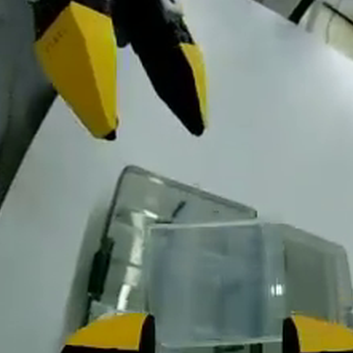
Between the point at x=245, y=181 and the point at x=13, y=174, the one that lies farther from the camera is the point at x=245, y=181.
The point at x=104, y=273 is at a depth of 192 millimetres.
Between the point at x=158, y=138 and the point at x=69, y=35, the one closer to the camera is the point at x=69, y=35.
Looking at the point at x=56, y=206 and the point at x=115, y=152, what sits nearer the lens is the point at x=56, y=206.
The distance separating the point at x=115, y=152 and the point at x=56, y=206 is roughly 79 millimetres.
